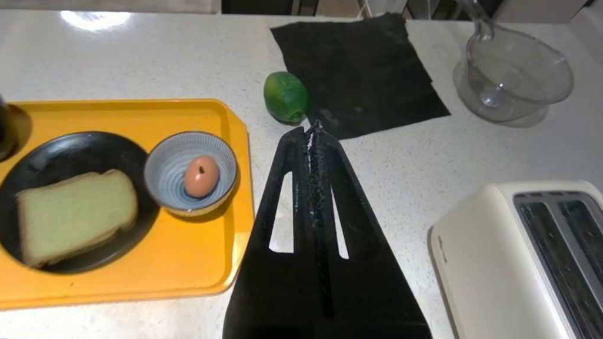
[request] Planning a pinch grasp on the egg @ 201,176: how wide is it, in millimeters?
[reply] 41mm
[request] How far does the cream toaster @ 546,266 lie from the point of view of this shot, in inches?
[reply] 13.0in
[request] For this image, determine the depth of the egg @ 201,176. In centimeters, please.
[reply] 48.1cm
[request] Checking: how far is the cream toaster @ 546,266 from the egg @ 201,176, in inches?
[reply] 14.5in
